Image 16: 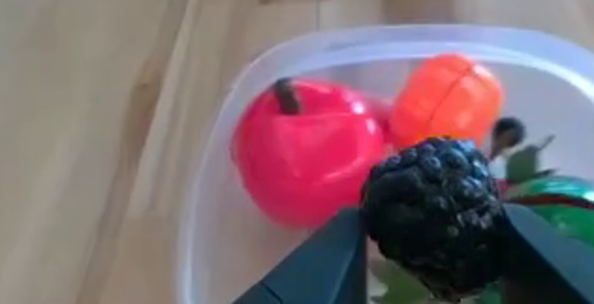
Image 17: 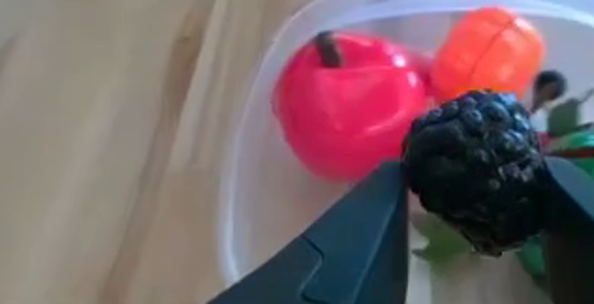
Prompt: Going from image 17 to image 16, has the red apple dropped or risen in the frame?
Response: dropped

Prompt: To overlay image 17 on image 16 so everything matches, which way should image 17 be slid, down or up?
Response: down

